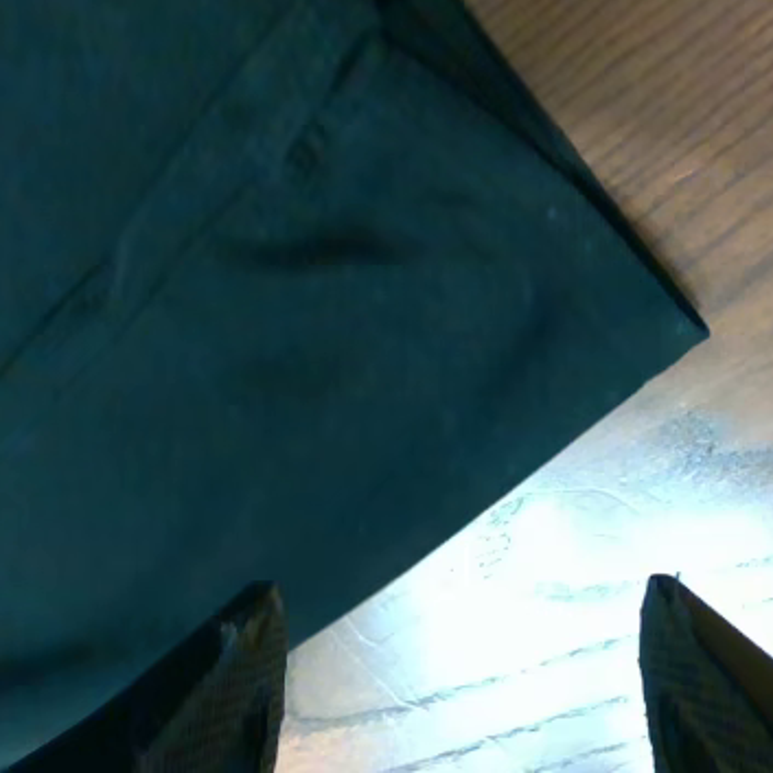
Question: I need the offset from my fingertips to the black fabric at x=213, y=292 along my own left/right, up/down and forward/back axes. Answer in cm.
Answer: Left 7.7 centimeters / up 0.3 centimeters / forward 13.9 centimeters

